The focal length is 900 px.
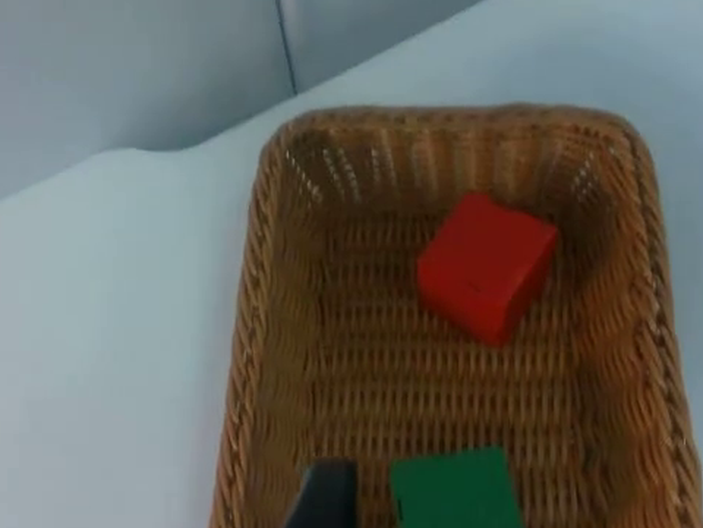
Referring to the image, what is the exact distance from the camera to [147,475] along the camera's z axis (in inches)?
17.64

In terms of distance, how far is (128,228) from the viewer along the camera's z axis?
20.62 inches

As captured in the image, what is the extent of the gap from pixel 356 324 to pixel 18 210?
222 millimetres

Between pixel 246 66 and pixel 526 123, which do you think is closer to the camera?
pixel 526 123

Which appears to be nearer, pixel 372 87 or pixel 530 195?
pixel 530 195

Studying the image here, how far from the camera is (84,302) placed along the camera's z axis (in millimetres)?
501

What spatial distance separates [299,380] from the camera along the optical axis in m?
0.439

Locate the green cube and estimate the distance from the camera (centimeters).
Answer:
[459,518], 36.3 centimeters

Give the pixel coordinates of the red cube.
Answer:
(485, 269)

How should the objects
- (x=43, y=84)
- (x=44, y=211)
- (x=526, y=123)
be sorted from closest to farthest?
(x=526, y=123) → (x=43, y=84) → (x=44, y=211)

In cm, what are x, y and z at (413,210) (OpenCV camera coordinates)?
(3.5, -3.0, 50.1)

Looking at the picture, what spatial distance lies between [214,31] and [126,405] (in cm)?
22.3

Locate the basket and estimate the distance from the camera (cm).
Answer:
[248, 345], 40.9 cm

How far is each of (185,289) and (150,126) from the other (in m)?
0.121

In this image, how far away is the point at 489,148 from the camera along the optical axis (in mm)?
473

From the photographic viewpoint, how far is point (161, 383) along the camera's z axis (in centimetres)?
47.3

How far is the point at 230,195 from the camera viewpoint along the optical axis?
0.529 meters

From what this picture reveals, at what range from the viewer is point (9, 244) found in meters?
0.524

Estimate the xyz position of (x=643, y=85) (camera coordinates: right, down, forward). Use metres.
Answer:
(0.175, -0.106, 0.547)

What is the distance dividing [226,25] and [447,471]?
11.75 inches
